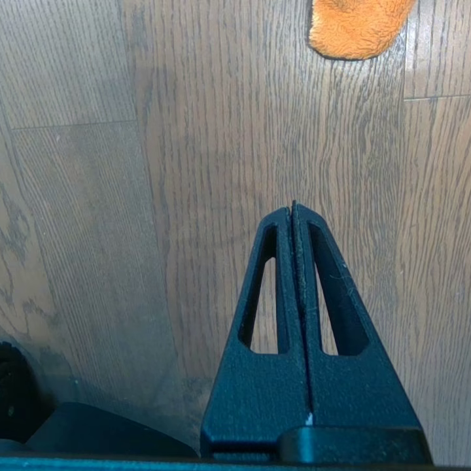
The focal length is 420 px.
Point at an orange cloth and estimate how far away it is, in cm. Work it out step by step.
Position in the image: (356, 25)
Edge pixels: (311, 29), (400, 29)
Size in the image = 400 - 311 = 89 px
Physical size: about 7.4 cm
Depth = focal length * physical size / size in the image = 420 * 7.4 / 89 = 34.9 cm
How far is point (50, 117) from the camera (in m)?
0.41
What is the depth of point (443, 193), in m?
0.43
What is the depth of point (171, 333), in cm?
49.0
